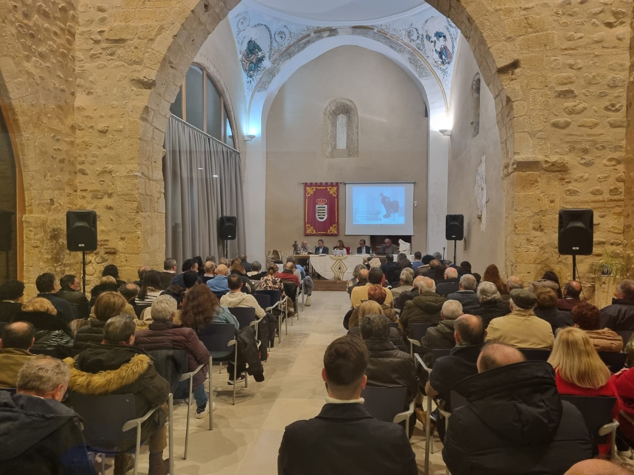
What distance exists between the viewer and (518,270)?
514cm

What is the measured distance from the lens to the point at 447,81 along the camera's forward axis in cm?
1293

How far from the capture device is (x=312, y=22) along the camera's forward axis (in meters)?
12.8

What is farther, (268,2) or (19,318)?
(268,2)

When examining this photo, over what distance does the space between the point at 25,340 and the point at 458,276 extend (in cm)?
477

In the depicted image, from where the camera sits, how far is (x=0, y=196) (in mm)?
5066

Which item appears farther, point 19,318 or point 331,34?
point 331,34

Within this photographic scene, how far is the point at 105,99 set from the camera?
5777 mm

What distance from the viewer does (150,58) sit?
5652mm

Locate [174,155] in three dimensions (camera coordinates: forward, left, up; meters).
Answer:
(9.20, 2.83, 1.62)

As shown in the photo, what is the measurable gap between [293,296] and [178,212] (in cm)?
374

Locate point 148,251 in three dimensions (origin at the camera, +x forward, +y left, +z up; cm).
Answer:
(591, 215, -18)

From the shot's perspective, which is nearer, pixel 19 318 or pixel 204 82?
pixel 19 318

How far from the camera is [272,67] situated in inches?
531

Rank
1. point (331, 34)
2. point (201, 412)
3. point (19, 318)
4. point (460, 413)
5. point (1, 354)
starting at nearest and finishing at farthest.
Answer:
1. point (460, 413)
2. point (1, 354)
3. point (19, 318)
4. point (201, 412)
5. point (331, 34)

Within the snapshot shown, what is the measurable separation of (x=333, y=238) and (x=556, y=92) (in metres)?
9.80

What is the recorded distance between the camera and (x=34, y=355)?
7.43 ft

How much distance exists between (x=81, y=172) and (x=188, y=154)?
4.09 metres

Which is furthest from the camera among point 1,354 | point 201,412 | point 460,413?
point 201,412

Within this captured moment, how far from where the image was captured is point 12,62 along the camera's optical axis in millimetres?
4836

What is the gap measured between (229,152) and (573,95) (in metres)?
9.21

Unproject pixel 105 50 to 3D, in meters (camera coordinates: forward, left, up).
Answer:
(5.78, 2.63, 2.33)

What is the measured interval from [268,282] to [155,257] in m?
1.52
